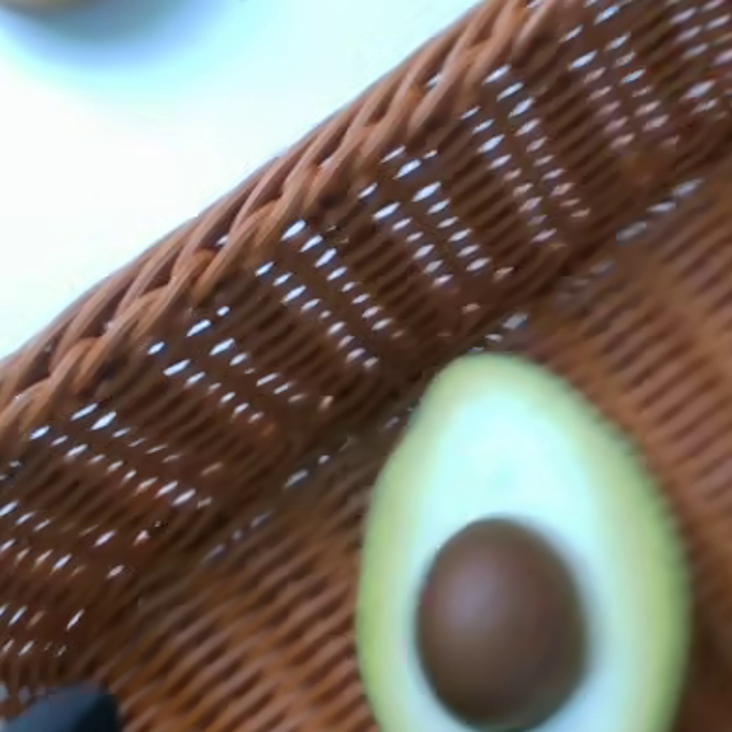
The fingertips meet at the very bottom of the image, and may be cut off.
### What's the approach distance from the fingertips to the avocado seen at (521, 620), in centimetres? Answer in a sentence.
To be level with the avocado seen at (521, 620), the gripper must still advance 6.0 centimeters.

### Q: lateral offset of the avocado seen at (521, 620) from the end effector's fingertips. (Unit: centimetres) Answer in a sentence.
The lateral offset of the avocado seen at (521, 620) from the gripper fingertips is 0.5 centimeters to the left.

